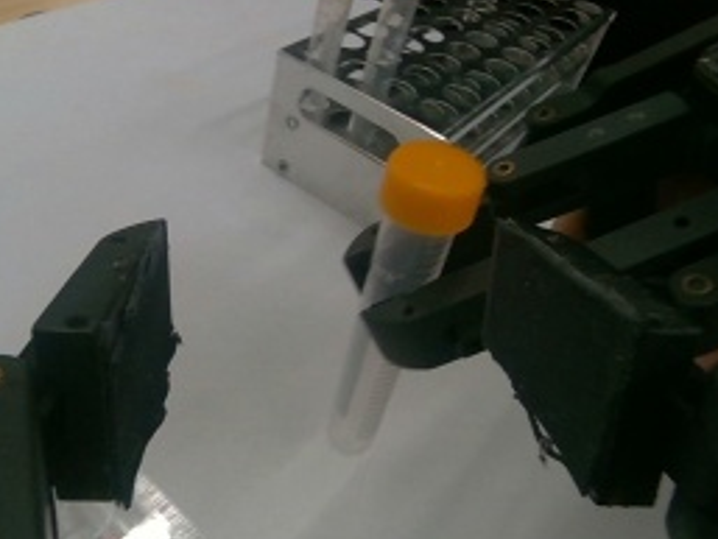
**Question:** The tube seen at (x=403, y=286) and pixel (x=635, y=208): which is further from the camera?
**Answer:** Pixel (x=635, y=208), it's more distant.

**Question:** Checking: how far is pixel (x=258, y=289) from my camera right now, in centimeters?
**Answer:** It's roughly 29.2 centimeters from the lens.

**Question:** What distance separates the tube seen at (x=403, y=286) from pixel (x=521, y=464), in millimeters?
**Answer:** Straight line: 148 millimeters.

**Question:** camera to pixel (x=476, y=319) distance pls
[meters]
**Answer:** Estimated at 0.145 meters.

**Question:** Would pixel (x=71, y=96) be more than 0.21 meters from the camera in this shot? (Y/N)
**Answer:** Y.

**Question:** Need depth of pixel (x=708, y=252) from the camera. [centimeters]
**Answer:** 13.7 centimeters.

